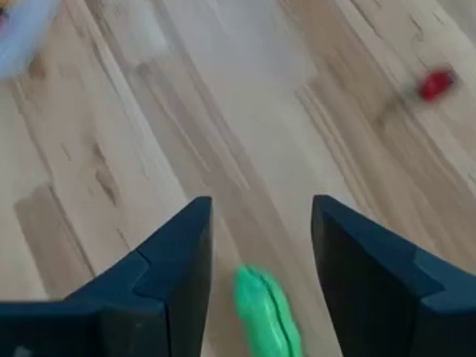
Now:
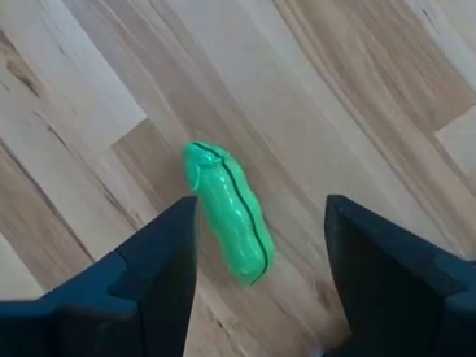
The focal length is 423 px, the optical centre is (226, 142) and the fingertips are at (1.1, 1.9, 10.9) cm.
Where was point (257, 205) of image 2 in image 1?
[298, 338]
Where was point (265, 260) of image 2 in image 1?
out of view
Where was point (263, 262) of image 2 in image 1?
out of view
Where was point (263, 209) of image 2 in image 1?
[304, 345]
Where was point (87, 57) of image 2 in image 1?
[163, 177]
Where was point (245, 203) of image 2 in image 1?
[286, 334]
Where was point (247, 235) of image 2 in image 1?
out of view
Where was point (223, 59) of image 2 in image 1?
[281, 195]
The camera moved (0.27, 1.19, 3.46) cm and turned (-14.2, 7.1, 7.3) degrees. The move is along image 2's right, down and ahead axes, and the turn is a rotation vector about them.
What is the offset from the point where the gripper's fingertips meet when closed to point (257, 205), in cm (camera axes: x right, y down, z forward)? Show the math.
Match in image 1: (298, 338)
Lens distortion: small
With the camera's turn undone = (298, 338) rotated by (14.2, -7.1, -7.3) degrees = (257, 214)
Disparity in y = 214 - 205 = 9 px, too small to triangulate
Depth: about 25.0 cm
Right of the camera = (x - centre x) * depth / focal length = (257 - 226) * 25.0 / 423 = 1.8 cm
Down from the camera = (y - centre y) * depth / focal length = (205 - 142) * 25.0 / 423 = 3.7 cm
From the fingertips = (right, down, depth) - fingertips = (1.8, 3.7, 25.0) - (1.1, 1.9, 10.9) = (0.7, 1.8, 14.1) cm
Between the fingers? no
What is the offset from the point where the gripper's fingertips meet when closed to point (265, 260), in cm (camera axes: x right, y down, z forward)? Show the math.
Match in image 1: out of view, so can't triangulate
Depth: about 24.6 cm
Right of the camera = (x - centre x) * depth / focal length = (265 - 226) * 24.6 / 423 = 2.3 cm
Down from the camera = (y - centre y) * depth / focal length = (260 - 142) * 24.6 / 423 = 6.9 cm
From the fingertips = (right, down, depth) - fingertips = (2.3, 6.9, 24.6) - (1.1, 1.9, 10.9) = (1.2, 5.0, 13.7) cm
Between the fingers? no
